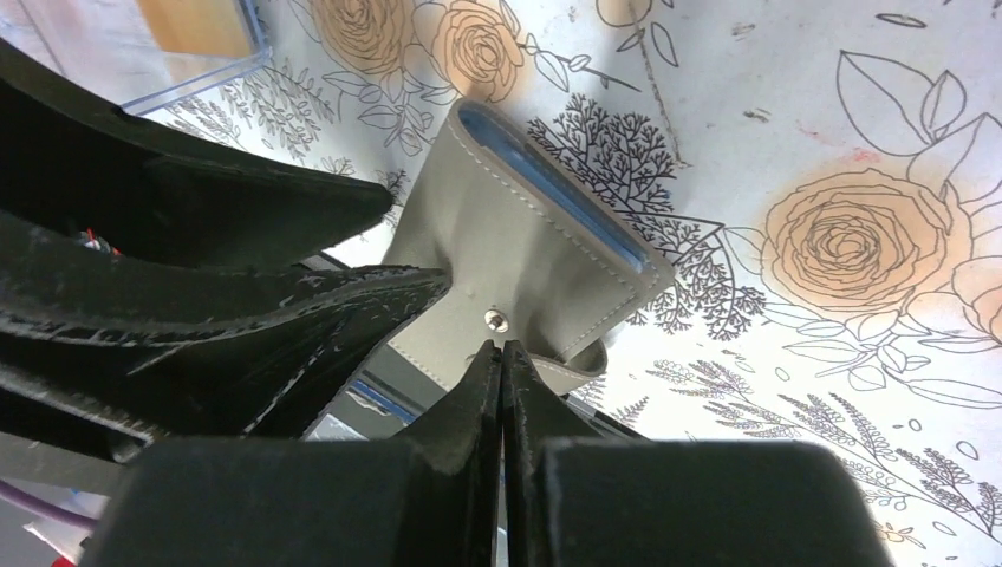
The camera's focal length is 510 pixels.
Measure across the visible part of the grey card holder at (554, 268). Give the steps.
True size ≈ 8.4 cm
Edge pixels: (408, 202), (605, 354)
Apparent size = √((605 − 408)² + (354 − 202)²) = 249 px
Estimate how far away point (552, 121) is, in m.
0.139
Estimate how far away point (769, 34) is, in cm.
10.3
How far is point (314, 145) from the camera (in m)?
0.194
